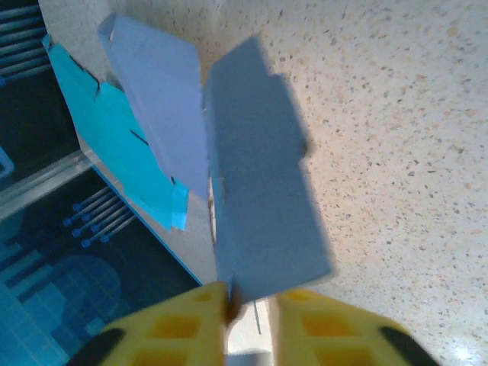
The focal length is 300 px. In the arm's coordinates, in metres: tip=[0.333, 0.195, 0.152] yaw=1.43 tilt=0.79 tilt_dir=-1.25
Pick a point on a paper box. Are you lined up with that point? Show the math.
Paper box: pixel (260, 213)
Where the gripper would land if lowered straight down: (415, 114)
Gap right in the image ≈ -0.007 m
Gap up in the image ≈ 0.021 m, ignoring height (the point only appears below the landing spot because of the viewpoint)
Image right, in the arm's axes = (cos(yaw), sin(yaw)) = (cos(1.43), sin(1.43)) = (0.140, 0.990)
Image up, in the arm's axes = (-sin(yaw), cos(yaw)) = (-0.990, 0.140)
Move = gap right · image right + gap up · image up = -0.007 · (0.140, 0.990) + 0.021 · (-0.990, 0.140) = (-0.022, -0.004) m
Target = tip + move = (0.333, 0.195) + (-0.022, -0.004) = (0.311, 0.191) m
Distance to move = √((-0.022)² + (-0.004)²) = 0.022 m
Lined up (within 0.02 m)? 0.022 ≥ 0.02, so no
